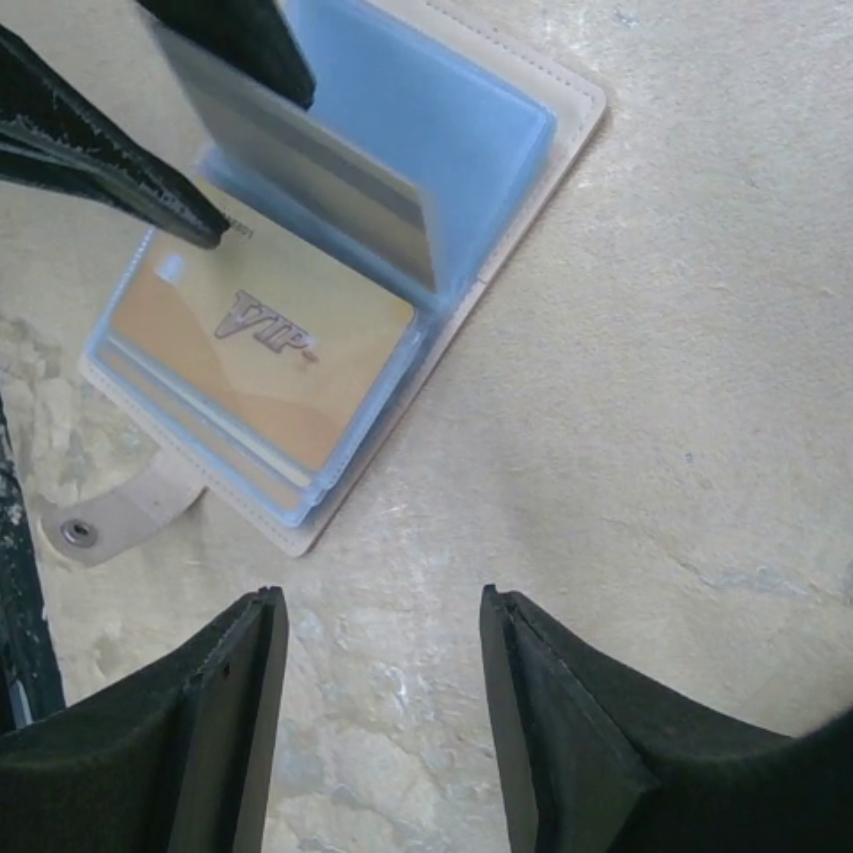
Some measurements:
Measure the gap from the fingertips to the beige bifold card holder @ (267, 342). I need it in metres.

It's 0.106 metres.

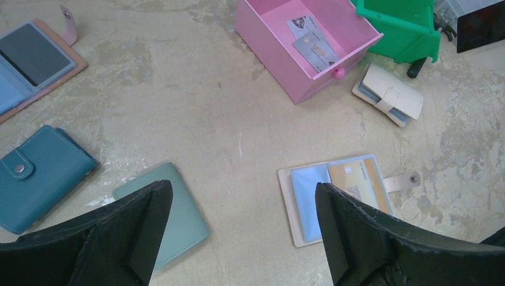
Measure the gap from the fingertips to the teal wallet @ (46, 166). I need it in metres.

It's 0.274 metres.

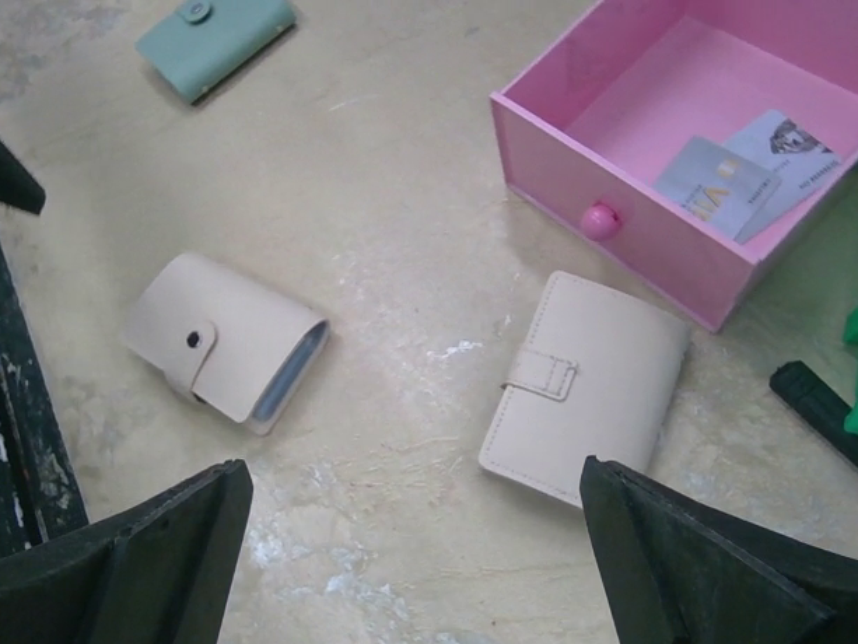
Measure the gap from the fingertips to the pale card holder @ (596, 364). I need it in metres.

It's 0.165 metres.

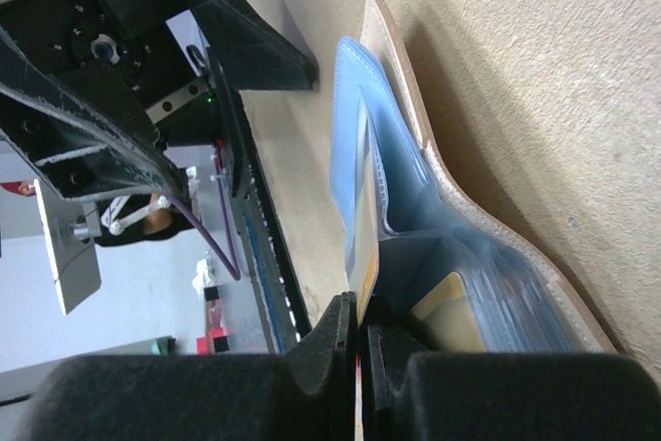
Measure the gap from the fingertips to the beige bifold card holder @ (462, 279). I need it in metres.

It's 0.046 metres.

